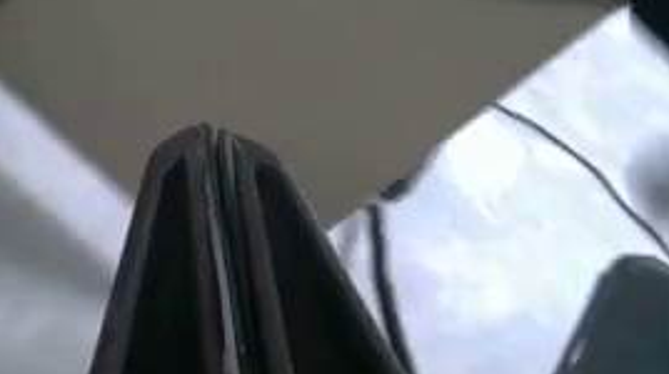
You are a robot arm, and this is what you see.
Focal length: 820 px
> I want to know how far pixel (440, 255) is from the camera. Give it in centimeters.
about 115cm
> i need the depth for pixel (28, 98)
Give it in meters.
about 0.78m
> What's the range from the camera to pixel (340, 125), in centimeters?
about 66cm
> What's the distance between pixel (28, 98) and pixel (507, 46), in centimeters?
about 46cm
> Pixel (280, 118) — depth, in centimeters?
about 68cm
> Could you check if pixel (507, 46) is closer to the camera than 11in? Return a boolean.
false
